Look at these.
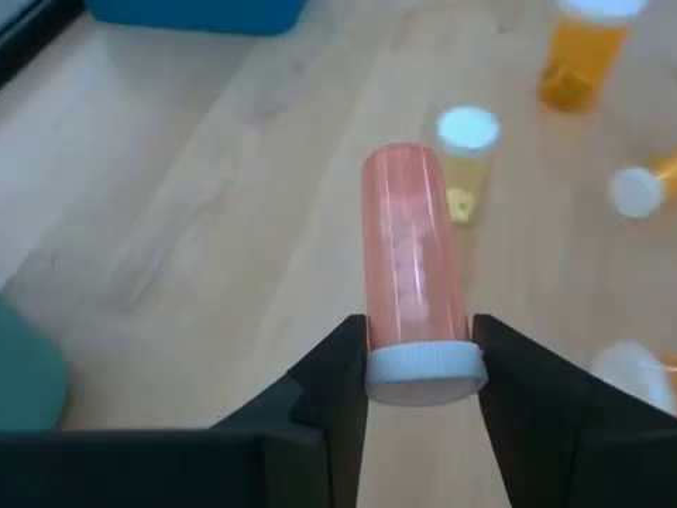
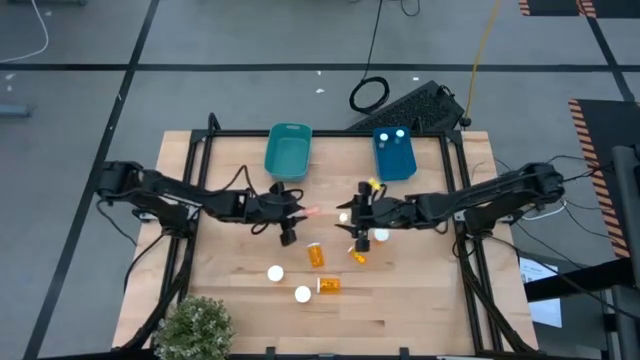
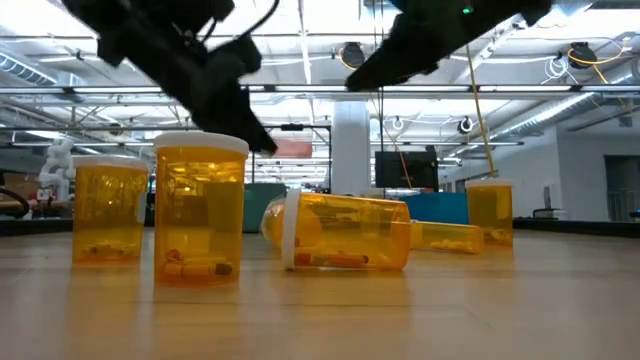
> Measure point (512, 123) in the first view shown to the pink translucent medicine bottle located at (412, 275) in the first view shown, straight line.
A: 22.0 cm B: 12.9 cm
A: 22.0 cm
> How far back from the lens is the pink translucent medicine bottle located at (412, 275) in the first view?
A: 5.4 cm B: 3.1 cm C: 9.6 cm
C: 9.6 cm
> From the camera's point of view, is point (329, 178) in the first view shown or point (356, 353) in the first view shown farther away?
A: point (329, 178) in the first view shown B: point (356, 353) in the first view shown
A: point (329, 178) in the first view shown
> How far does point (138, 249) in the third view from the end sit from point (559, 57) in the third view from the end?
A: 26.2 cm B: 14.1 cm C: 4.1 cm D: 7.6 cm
A: 26.2 cm
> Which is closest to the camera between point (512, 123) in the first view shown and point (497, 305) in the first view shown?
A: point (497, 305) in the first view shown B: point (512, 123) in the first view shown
A: point (497, 305) in the first view shown
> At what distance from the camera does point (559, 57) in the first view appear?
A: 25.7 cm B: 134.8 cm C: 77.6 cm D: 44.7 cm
A: 25.7 cm
